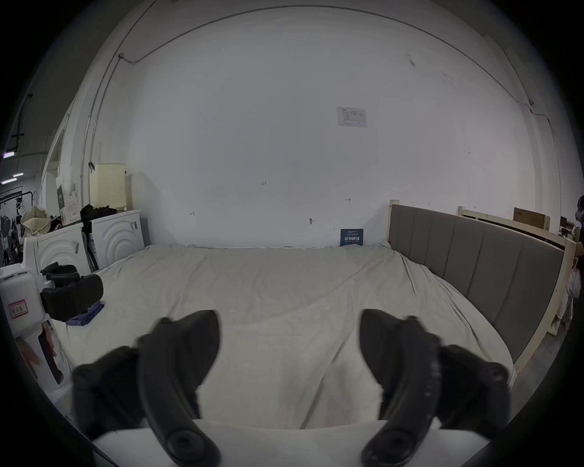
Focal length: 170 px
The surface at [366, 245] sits 1187 mm from the camera.
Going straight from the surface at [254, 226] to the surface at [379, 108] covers 1369 mm.
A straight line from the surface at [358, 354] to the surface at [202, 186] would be 1439 mm long.
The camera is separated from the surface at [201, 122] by 1118 mm.
